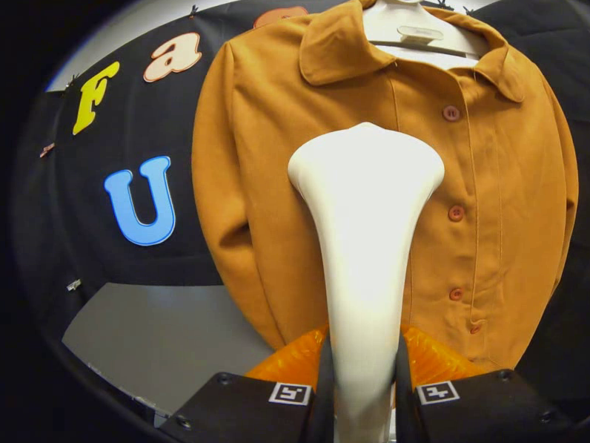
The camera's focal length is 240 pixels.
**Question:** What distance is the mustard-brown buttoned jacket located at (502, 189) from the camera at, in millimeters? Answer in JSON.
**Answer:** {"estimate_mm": 165}

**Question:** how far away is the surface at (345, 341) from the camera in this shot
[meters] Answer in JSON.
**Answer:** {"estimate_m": 0.099}

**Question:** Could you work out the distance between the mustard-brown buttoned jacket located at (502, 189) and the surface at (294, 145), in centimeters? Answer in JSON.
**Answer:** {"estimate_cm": 19.8}

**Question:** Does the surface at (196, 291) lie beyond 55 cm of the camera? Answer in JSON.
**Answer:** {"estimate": false}

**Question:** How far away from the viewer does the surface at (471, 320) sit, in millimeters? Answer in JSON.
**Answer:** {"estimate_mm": 189}

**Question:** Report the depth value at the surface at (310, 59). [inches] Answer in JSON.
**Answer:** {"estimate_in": 6.5}

